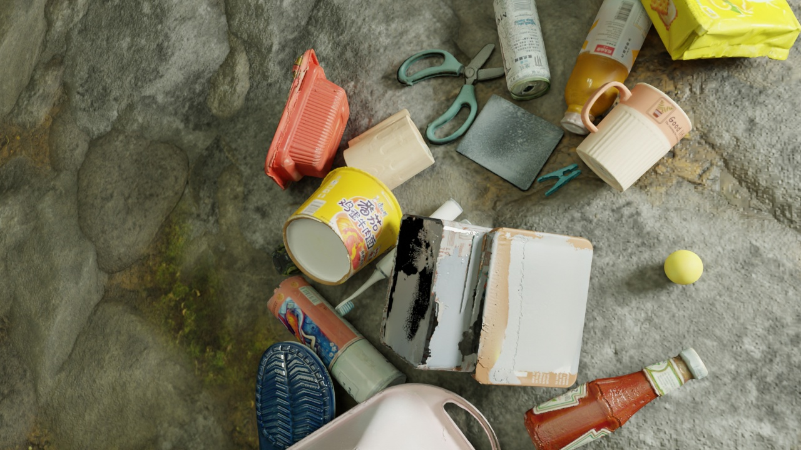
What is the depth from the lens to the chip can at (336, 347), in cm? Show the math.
Edges: (276, 288), (382, 389)
Real size across the line of sight ≈ 20.2 cm
Apparent size = √((382 - 276)² + (389 - 288)²) = 146 px
Focal length ≈ 570 px
Depth = focal length × real size / apparent size = 570 × 20.2 / 146 = 78.9 cm
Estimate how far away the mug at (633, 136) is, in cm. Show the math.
Edges: (587, 166), (663, 92)
Real size across the line of sight ≈ 12.8 cm
Apparent size = √((663 - 587)² + (166 - 92)²) = 106 px
Depth = focal length × real size / apparent size = 570 × 12.8 / 106 = 68.8 cm
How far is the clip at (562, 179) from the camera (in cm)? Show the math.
Edges: (545, 193), (580, 171)
Real size across the line of sight ≈ 5.5 cm
Apparent size = √((580 - 545)² + (193 - 171)²) = 41 px
Depth = focal length × real size / apparent size = 570 × 5.5 / 41 = 76.5 cm
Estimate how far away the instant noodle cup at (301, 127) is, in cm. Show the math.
Edges: (314, 50), (274, 181)
Real size across the line of sight ≈ 20.1 cm
Apparent size = √((314 - 274)² + (181 - 50)²) = 137 px
Depth = focal length × real size / apparent size = 570 × 20.1 / 137 = 83.6 cm
